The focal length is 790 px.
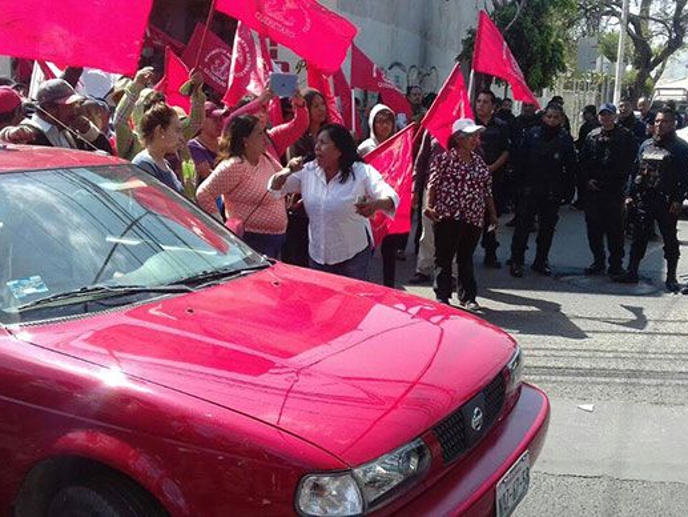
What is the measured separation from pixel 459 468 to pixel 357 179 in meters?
2.62

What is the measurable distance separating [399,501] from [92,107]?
4632 millimetres

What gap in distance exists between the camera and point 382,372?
2.71 metres

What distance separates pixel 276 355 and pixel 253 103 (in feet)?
13.9

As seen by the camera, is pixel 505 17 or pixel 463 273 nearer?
pixel 463 273

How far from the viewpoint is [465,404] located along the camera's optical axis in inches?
109

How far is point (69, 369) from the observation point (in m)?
2.53

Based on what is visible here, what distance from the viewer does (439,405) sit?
8.65 ft

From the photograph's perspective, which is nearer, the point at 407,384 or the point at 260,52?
the point at 407,384

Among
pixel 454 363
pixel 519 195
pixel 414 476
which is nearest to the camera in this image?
pixel 414 476

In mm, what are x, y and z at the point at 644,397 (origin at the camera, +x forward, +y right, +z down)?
(5152, 1949, 901)

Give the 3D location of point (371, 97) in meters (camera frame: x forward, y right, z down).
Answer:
(16.10, 0.57, -3.26)

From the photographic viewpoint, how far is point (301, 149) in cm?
639

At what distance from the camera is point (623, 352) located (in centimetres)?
609

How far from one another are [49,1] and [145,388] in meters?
2.84

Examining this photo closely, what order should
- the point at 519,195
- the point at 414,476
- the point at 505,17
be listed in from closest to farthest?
the point at 414,476
the point at 519,195
the point at 505,17

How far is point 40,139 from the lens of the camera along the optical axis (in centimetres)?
541

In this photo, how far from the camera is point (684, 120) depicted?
22.4 m

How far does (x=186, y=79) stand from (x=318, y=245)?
11.4 ft

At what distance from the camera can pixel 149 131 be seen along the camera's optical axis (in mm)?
4925

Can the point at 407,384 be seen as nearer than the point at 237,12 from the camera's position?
Yes

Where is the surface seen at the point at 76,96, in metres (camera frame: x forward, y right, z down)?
(5.83, -1.97, -1.19)

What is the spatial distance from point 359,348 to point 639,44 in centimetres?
3403
